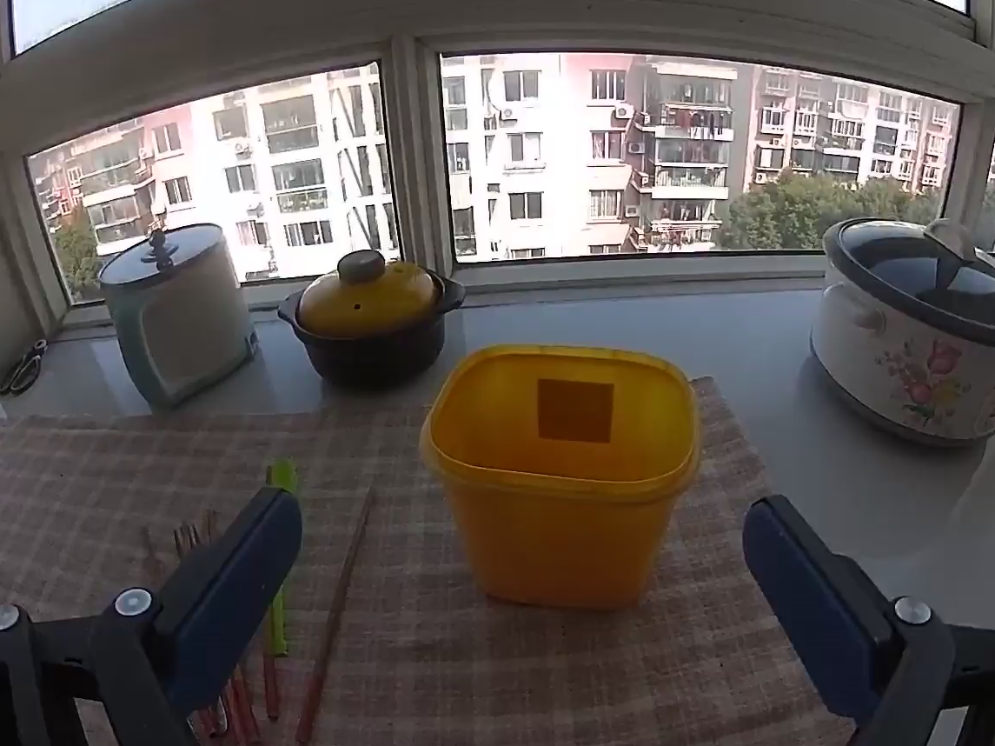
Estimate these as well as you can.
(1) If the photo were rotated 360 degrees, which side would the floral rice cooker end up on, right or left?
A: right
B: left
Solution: A: right
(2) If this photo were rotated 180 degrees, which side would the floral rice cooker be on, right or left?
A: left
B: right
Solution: A: left
